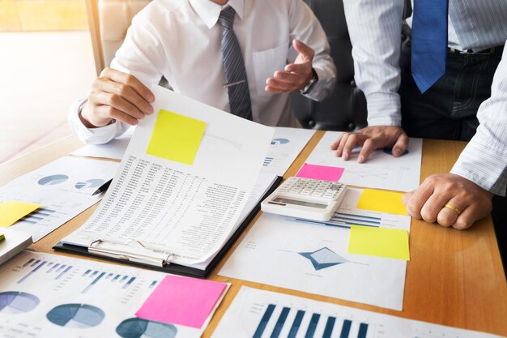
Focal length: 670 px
Prompt: The length of the clipboard at <161, 257> is what (inches)?
Response: Roughly 10.7 in

Prompt: Does the financial document at <182, 181> fit in 4 in of space side to side? Reply YES or NO.
Response: NO

Prompt: From the camera, how far is the calculator at <305, 198> (inches)?
Response: Roughly 34.5 in

Prompt: distance camera the financial document at <182, 181>
(Unit: inches)
Response: Roughly 34.3 in

